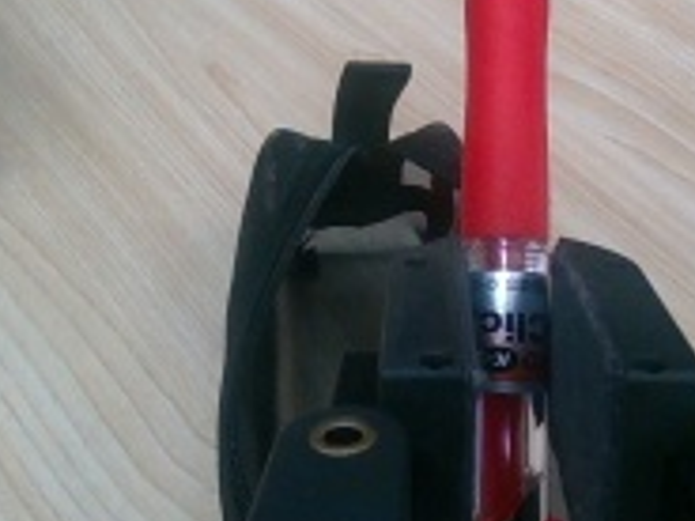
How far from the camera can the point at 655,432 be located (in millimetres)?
74

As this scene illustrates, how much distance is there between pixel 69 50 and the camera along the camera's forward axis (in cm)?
35.3

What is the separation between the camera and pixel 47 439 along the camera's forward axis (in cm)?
24.8

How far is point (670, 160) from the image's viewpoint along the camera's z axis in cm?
32.6

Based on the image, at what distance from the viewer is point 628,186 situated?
1.039 feet

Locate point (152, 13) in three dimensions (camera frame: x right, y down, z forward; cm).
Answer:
(-8.4, -10.9, 37.1)

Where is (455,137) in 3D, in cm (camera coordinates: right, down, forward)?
(3.3, -3.6, 24.4)

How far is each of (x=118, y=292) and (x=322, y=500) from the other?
8.91 inches

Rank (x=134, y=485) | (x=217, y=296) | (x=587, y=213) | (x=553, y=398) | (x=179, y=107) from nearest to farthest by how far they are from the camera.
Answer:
(x=553, y=398) → (x=134, y=485) → (x=217, y=296) → (x=587, y=213) → (x=179, y=107)

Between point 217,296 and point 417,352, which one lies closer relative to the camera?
point 417,352

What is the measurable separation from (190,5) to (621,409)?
0.340m

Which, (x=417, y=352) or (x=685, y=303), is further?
(x=685, y=303)

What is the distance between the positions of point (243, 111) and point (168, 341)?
0.109 meters

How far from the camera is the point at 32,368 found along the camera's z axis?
0.262m

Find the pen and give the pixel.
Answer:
[504, 50]

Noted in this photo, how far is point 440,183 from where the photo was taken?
25.9 cm

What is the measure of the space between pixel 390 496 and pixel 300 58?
1.018ft

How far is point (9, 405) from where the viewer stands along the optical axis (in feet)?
0.834

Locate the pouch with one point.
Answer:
(296,300)
